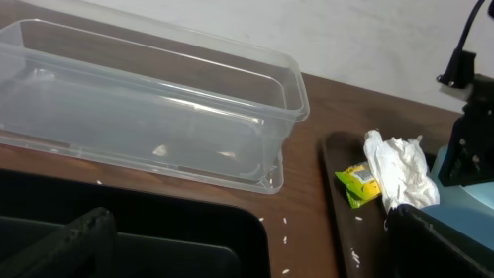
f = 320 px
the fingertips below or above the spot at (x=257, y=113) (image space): below
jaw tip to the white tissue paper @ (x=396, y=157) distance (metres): 0.321
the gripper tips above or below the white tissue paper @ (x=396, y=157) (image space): below
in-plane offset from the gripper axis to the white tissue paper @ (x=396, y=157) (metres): right by 0.169, then down by 0.139
